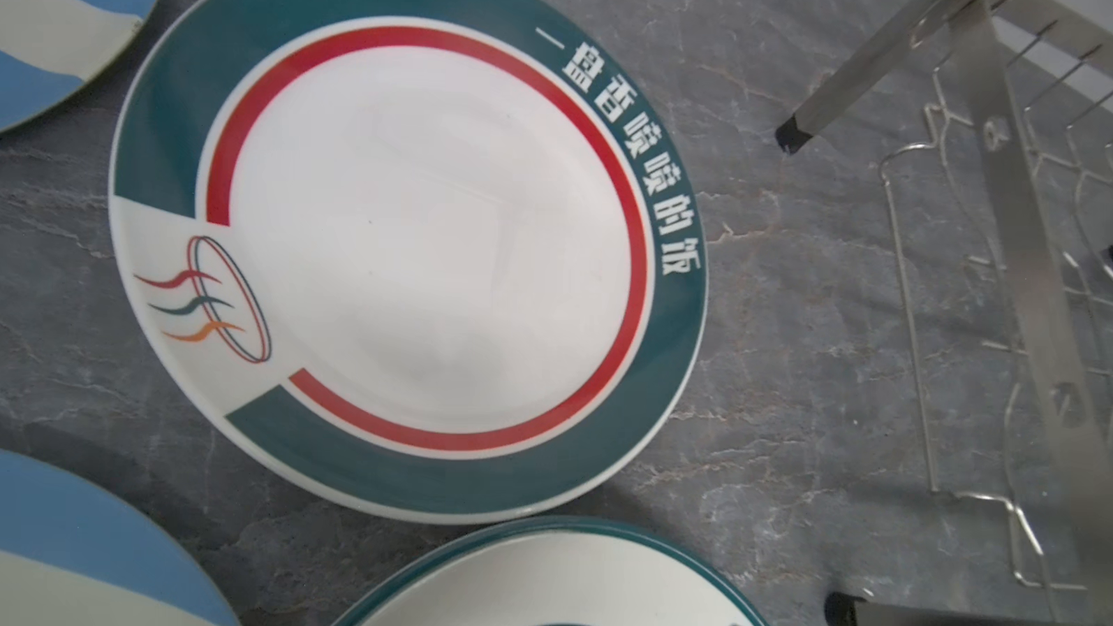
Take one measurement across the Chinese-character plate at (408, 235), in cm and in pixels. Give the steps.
True span ≈ 19.6 cm
Opposite edges: (114, 239), (702, 239)
Span in the image = 702 - 114 = 588 px
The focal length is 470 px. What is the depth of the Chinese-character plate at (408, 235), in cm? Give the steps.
Distance = focal length · true span / span in the image = 470 · 19.6 / 588 = 15.7 cm
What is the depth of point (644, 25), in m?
0.248
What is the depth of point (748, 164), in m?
0.248
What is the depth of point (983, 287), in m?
0.287
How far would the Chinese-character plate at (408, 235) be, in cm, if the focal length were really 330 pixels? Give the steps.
Distance = focal length · true span / span in the image = 330 · 19.6 / 588 = 11.0 cm
